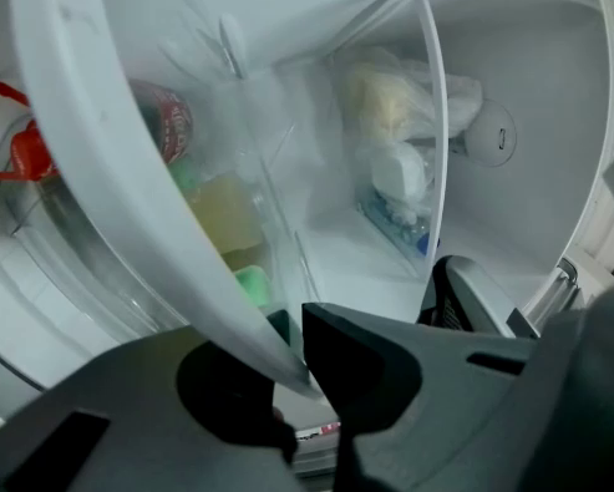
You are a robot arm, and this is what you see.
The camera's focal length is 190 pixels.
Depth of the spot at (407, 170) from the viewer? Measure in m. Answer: Approximately 0.254 meters
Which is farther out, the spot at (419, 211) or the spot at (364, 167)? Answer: The spot at (364, 167)
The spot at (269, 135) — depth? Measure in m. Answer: Approximately 0.349 meters
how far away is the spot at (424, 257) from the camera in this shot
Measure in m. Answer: Approximately 0.328 meters
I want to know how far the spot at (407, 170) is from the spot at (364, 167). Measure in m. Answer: Approximately 0.152 meters
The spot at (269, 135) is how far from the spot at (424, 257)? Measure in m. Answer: Approximately 0.395 meters
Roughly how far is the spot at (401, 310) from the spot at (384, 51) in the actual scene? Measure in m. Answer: Approximately 0.467 meters
